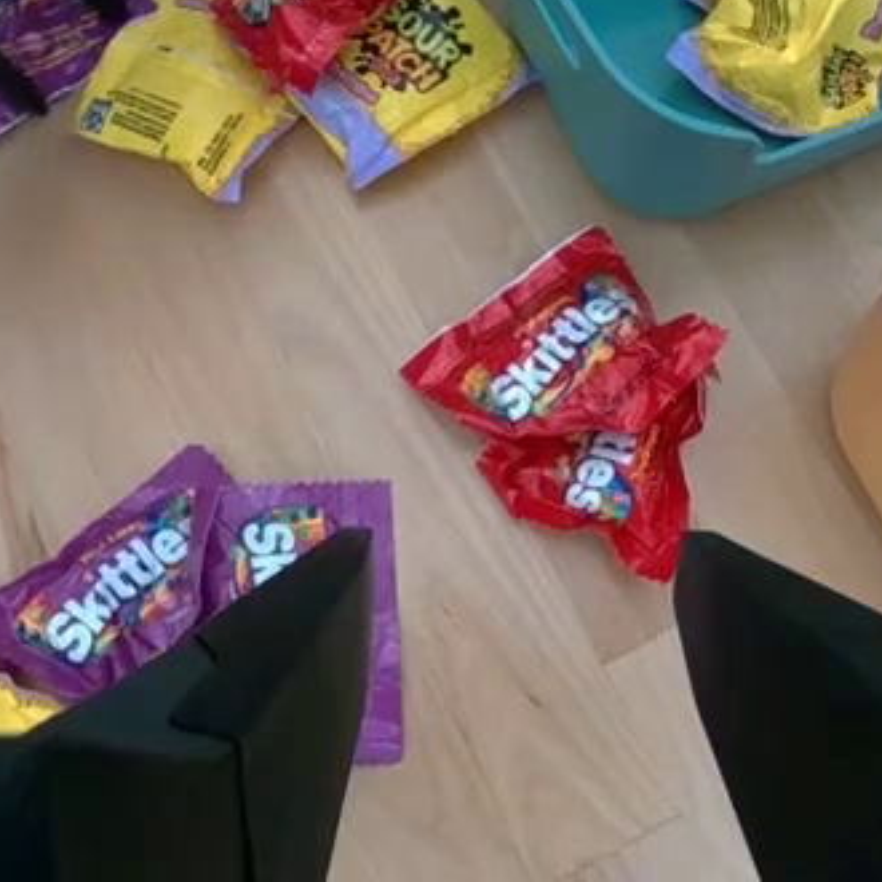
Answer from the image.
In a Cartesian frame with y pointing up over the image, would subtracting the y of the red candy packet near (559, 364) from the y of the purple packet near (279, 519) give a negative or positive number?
negative

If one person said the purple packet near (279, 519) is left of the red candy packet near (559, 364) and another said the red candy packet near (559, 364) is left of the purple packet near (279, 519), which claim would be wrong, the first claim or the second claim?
the second claim

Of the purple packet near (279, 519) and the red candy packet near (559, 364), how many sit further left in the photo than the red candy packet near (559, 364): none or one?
one

